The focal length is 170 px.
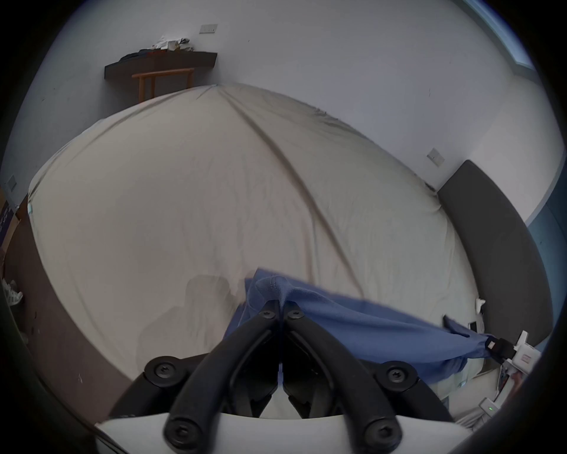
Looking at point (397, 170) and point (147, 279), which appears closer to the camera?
point (147, 279)

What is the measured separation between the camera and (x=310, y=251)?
0.848 feet

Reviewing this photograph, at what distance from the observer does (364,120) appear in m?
1.00

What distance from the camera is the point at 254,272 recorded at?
0.689 feet

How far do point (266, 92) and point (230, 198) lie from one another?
3.688 ft

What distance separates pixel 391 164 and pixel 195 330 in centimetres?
114.2

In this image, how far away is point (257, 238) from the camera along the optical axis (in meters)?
0.24

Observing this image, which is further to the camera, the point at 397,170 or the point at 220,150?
the point at 397,170

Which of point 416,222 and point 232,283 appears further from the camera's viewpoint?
point 416,222

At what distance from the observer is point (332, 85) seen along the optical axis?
886 millimetres

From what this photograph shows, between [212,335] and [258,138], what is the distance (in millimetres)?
465

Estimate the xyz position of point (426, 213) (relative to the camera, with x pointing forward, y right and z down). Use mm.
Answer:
(626, 695, -71)

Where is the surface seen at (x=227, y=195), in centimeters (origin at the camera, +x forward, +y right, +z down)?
(27.1, -9.5, -5.5)

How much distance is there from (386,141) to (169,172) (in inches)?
55.40

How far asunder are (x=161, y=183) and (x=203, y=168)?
3.43 inches

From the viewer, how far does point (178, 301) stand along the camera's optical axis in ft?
0.51

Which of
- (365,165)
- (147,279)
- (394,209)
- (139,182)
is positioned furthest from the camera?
(365,165)

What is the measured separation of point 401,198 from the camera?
56.9 cm

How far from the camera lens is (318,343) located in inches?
2.41

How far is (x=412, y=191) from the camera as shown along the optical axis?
71.5cm

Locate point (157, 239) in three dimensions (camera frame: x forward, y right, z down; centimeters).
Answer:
(18.6, -17.1, 1.5)

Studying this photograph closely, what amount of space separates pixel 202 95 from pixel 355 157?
779 millimetres

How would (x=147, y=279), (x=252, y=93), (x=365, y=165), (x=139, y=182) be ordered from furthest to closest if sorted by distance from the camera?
1. (x=252, y=93)
2. (x=365, y=165)
3. (x=139, y=182)
4. (x=147, y=279)
